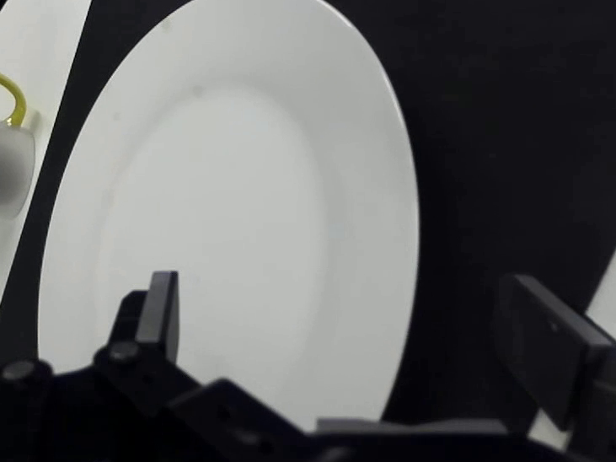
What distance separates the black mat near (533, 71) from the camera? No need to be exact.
About 180 mm
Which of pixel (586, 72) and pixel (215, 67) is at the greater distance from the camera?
Pixel (215, 67)
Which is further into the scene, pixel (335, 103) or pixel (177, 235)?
Pixel (177, 235)
